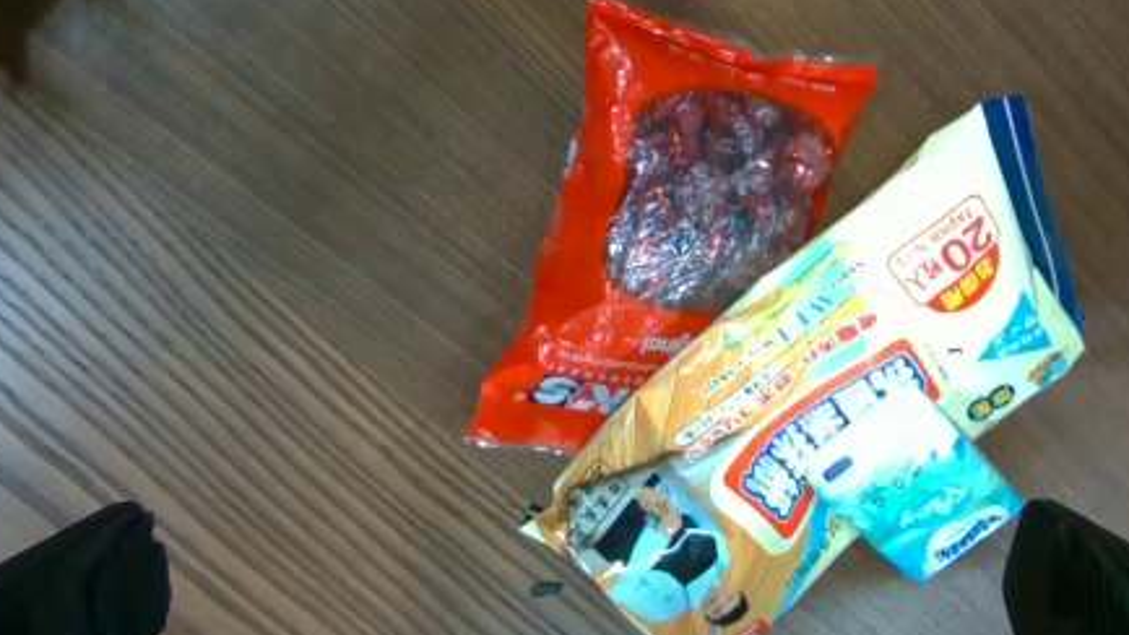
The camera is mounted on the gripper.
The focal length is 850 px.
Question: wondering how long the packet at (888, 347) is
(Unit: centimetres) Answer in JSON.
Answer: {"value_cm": 20.4}

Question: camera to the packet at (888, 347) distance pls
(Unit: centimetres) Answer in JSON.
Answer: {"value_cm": 28.8}

